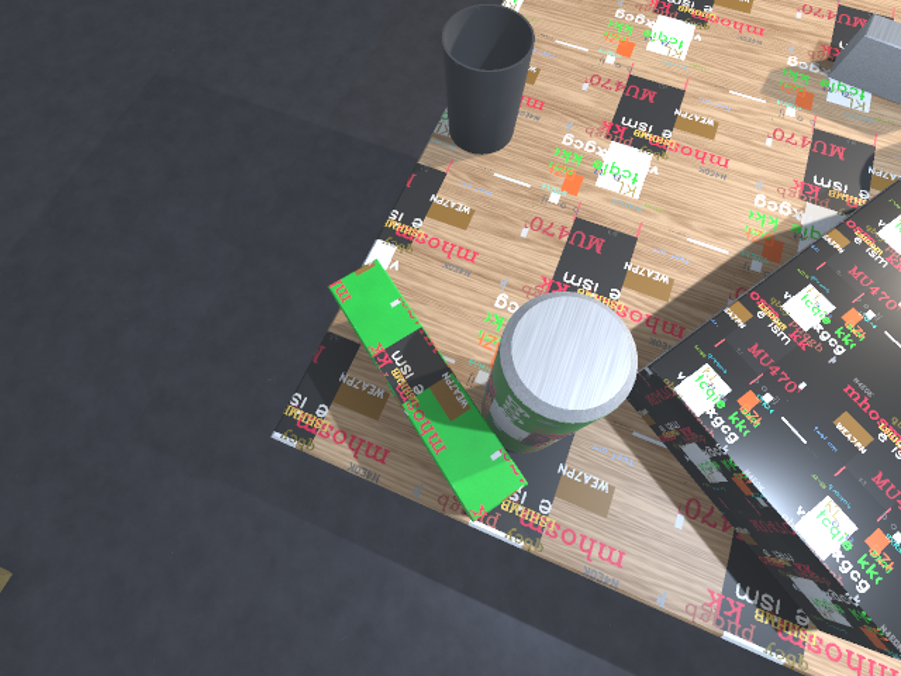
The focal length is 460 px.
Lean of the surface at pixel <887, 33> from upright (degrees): 90
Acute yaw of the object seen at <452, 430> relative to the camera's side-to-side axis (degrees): 57
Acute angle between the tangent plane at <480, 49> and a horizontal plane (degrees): 87
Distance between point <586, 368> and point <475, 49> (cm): 28.2
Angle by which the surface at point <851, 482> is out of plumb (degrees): 90
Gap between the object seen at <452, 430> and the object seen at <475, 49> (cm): 14.2
